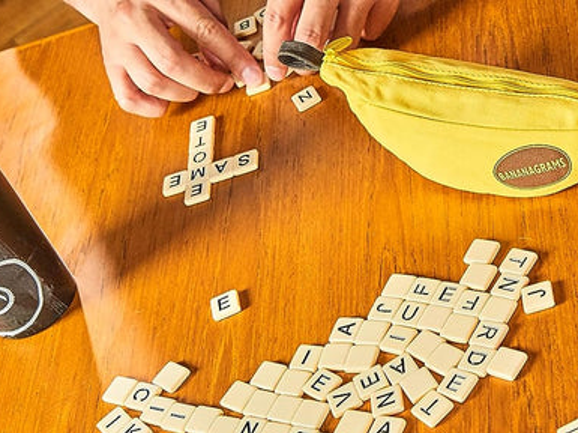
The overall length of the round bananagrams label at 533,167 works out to 50 mm.
